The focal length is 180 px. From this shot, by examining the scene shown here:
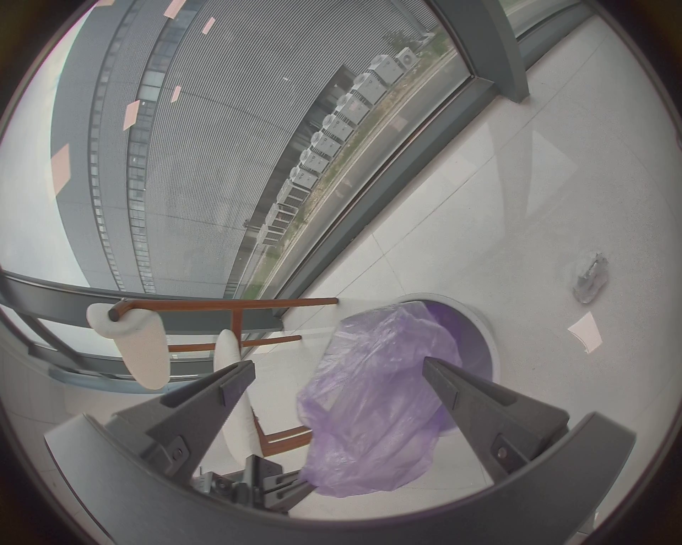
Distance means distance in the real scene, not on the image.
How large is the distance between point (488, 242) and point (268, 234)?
27.29 inches

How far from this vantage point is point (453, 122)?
36.0 centimetres

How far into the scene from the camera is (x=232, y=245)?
0.641 m

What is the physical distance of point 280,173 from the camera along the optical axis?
18.93 inches

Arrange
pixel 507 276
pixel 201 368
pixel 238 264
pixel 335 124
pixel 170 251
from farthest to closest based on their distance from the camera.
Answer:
pixel 201 368, pixel 238 264, pixel 170 251, pixel 335 124, pixel 507 276

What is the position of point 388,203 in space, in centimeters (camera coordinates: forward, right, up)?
(56.6, 15.7, 22.8)

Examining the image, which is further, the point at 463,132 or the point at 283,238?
the point at 283,238

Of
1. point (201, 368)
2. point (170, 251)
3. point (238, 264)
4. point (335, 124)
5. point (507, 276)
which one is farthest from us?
point (201, 368)

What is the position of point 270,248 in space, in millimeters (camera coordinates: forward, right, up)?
(720, -286, 104)

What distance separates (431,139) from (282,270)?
78.5 centimetres

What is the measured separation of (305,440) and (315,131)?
0.756m

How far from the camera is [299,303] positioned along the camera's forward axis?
23.08 inches

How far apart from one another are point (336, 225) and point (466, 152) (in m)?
0.489

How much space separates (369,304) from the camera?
0.596 m

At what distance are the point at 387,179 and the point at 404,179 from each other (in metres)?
0.052

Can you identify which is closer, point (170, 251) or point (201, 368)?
point (170, 251)

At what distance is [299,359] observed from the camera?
86.9 centimetres

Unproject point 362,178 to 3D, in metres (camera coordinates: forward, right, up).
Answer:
(0.568, 0.075, 0.318)

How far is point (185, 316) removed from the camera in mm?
687

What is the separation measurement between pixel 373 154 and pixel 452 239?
1.139ft

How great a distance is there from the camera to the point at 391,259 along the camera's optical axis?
0.550 meters

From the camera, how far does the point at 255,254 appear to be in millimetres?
717

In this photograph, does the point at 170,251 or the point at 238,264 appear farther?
the point at 238,264
